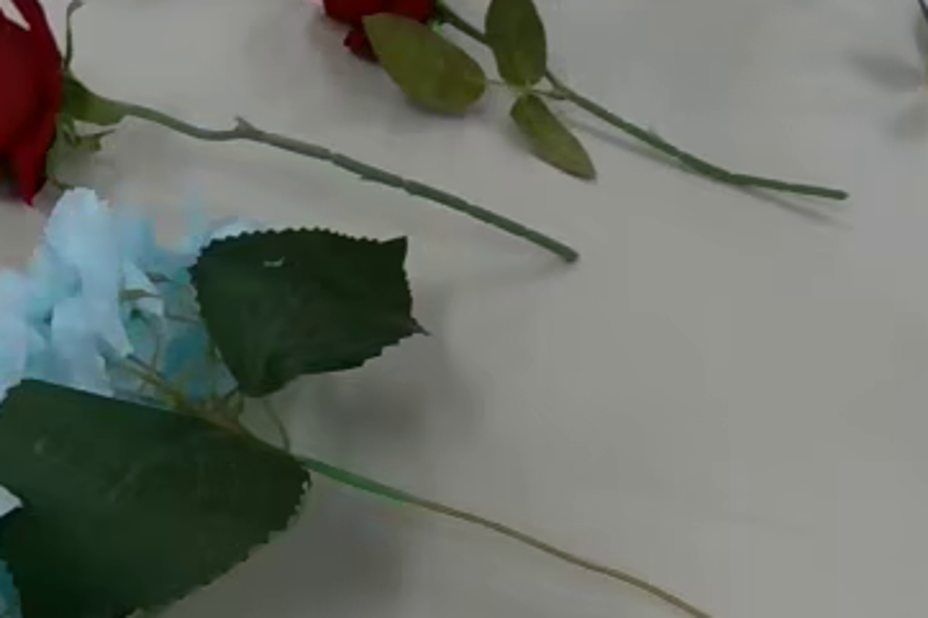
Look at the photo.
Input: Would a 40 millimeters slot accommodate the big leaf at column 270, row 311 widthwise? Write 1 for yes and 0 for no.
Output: 0
